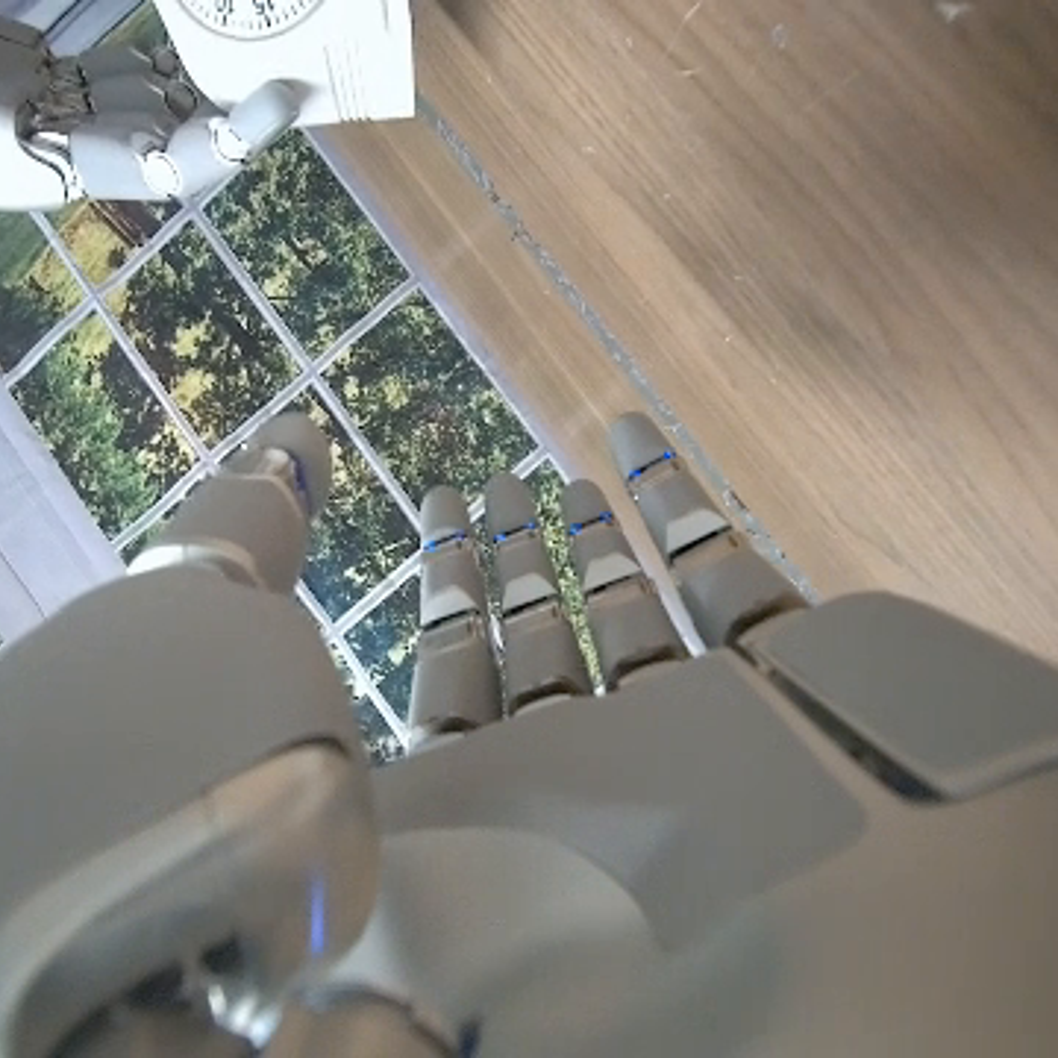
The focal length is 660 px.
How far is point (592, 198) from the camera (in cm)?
26.5
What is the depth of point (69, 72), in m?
0.28
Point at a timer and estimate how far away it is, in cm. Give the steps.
Position in the image: (301, 45)
Edge pixels: (183, 63), (412, 63)
Size in pixels = 412 − 183 = 229 px
Real size ≈ 8.4 cm
Depth = focal length × real size / size in pixels = 660 × 8.4 / 229 = 24.2 cm
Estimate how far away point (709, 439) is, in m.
0.31
